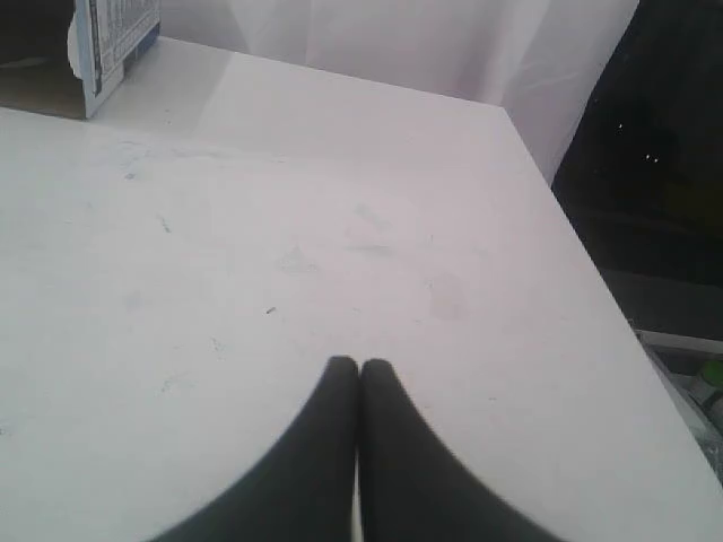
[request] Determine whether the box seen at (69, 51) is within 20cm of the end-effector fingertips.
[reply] No.
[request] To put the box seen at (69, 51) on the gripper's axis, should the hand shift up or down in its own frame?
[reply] Up.
